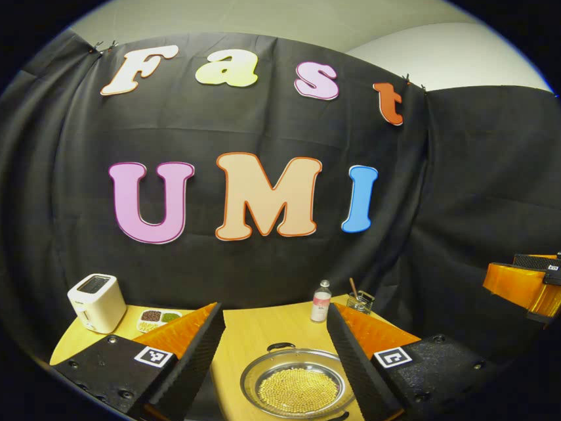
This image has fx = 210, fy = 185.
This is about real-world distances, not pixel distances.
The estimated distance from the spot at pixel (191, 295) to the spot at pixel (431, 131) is 1.346 m.
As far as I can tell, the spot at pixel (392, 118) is 0.750 m from the camera.
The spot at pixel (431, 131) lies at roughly 0.792 m from the camera.
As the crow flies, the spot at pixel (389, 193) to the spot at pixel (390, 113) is 0.406 m.
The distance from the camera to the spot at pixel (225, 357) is 0.422 m.
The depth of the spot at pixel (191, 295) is 0.625 m.
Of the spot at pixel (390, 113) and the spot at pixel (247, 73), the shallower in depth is the spot at pixel (247, 73).
